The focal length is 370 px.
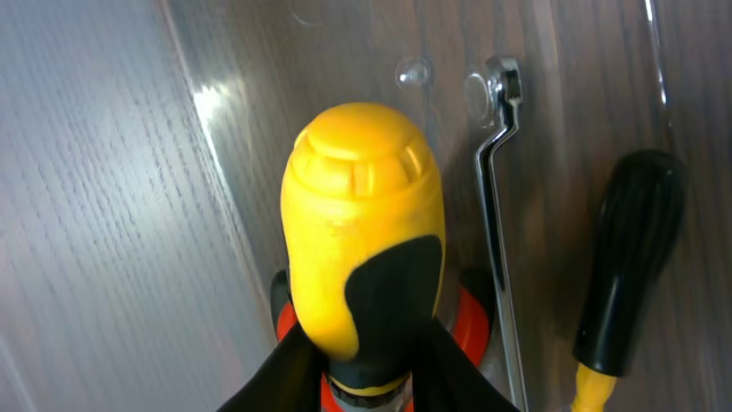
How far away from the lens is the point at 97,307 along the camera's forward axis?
15.3 centimetres

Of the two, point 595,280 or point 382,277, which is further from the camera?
point 595,280

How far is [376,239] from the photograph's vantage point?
6.8 cm

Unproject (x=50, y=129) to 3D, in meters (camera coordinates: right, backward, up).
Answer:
(-0.120, -0.141, 0.029)

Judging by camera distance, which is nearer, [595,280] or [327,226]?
[327,226]

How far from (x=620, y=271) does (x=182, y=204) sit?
163mm

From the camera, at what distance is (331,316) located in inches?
2.81

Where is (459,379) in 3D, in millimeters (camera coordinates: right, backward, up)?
(17, -63, -30)

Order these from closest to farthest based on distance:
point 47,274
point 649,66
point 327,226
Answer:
point 327,226
point 649,66
point 47,274

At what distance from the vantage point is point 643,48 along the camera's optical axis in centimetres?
12.9

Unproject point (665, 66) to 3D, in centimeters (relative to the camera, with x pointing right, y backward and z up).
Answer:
(10.7, -13.0, 4.8)

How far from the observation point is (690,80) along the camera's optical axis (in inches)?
5.12

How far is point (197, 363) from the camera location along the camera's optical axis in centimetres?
15.6

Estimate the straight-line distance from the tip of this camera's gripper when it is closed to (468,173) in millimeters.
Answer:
74

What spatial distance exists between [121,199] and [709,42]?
0.22m

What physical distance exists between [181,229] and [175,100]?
0.05 metres

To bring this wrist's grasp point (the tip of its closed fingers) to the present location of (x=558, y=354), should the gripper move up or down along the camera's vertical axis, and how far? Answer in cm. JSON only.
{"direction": "down", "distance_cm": 2.6}

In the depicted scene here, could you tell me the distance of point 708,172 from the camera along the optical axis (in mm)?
134

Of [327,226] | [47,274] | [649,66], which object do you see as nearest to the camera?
[327,226]

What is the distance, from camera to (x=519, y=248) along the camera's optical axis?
142mm

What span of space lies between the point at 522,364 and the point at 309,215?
4.97 inches

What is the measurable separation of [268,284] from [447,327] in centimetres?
7.3

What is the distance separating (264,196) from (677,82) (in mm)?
155

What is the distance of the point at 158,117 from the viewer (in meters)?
0.14

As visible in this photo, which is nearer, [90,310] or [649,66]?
[649,66]

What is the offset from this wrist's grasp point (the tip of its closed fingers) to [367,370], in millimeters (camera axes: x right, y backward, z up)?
(1, 17, 0)

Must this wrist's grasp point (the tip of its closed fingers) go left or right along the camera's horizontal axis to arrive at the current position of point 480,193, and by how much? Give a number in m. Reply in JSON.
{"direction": "right", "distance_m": 0.044}
